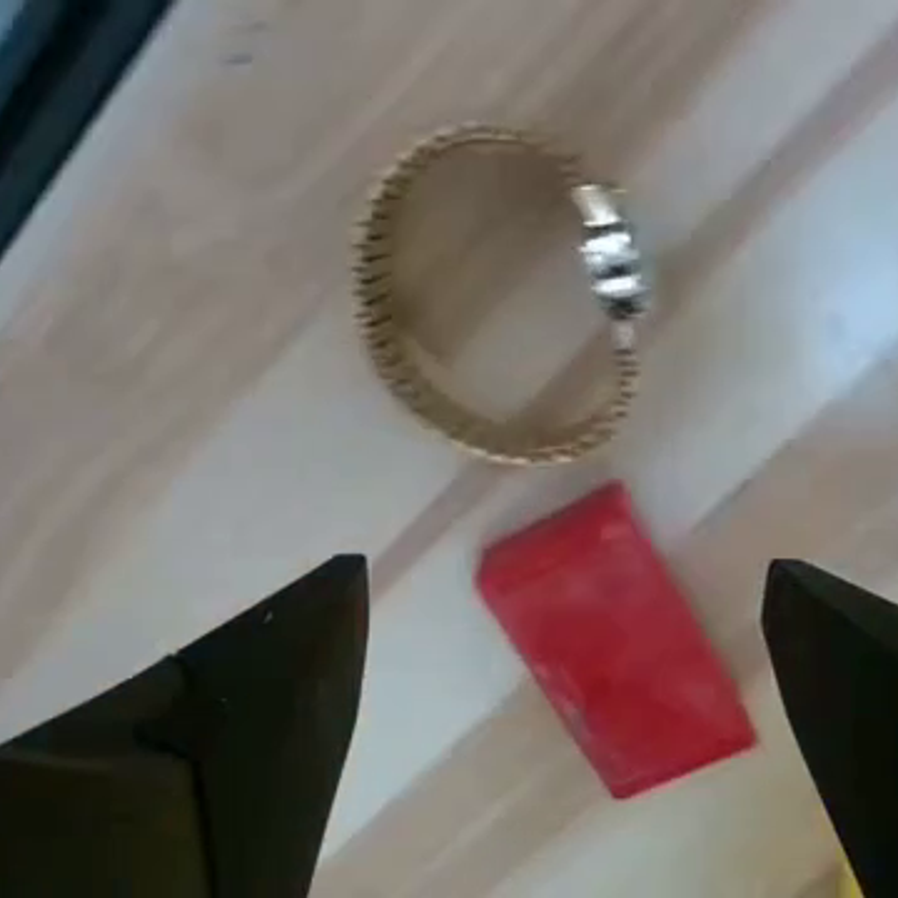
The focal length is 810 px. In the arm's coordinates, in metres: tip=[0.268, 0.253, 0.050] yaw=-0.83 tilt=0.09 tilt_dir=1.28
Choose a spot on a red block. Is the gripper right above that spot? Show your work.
Red block: pixel (577, 587)
Where the gripper would land: (558, 474)
Error right in the image ≈ 0.005 m
Error up in the image ≈ -0.025 m
Image right, in the arm's axes = (cos(yaw), sin(yaw)) = (cos(-0.83), sin(-0.83)) = (0.675, -0.738)
Image up, in the arm's axes = (-sin(yaw), cos(yaw)) = (0.738, 0.675)
Move = error right × image right + error up × image up = 0.005 × (0.675, -0.738) + (-0.025) × (0.738, 0.675) = (-0.015, -0.021) m
Goal = tip + move = (0.268, 0.253) + (-0.015, -0.021) = (0.253, 0.232) m
Distance to move = √((-0.015)² + (-0.021)²) = 0.026 m
Lined up (within 0.02 m)? 0.026 ≥ 0.02, so no
